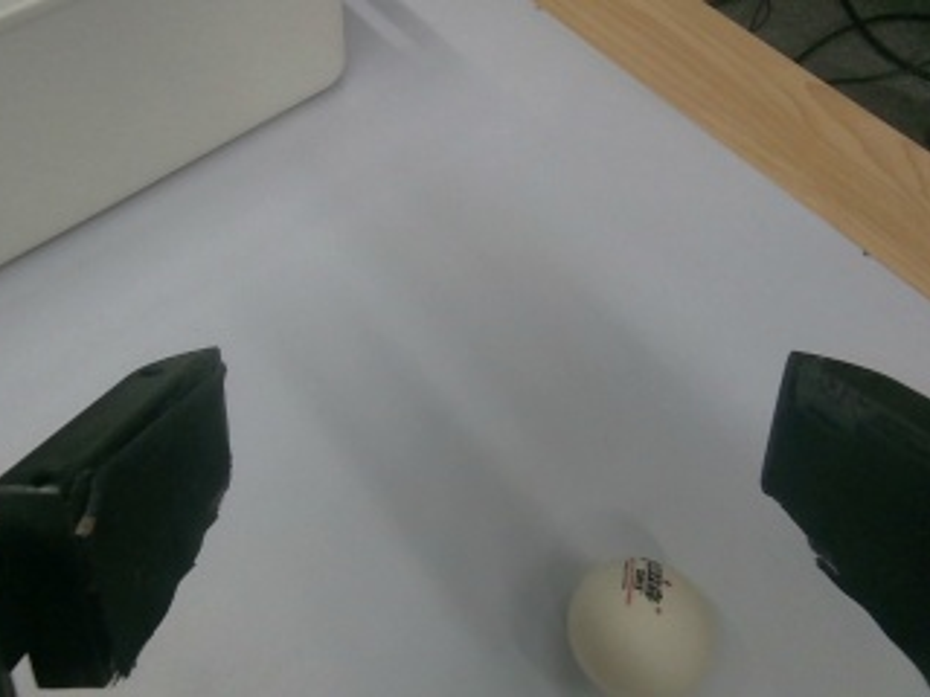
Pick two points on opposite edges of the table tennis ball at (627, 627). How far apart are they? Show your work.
Physical size ~ 4.0 cm
Edge pixels: (568, 627), (713, 627)
Size in pixels = 713 - 568 = 145 px
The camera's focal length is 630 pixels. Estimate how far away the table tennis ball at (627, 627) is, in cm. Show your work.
Depth = focal length * physical size / size in pixels = 630 * 4.0 / 145 = 17.4 cm
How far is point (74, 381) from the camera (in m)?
0.241
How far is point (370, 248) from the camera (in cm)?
26.8
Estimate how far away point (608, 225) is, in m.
0.274
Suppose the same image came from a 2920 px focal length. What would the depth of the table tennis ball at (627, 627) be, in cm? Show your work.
Depth = focal length * physical size / size in pixels = 2920 * 4.0 / 145 = 80.6 cm
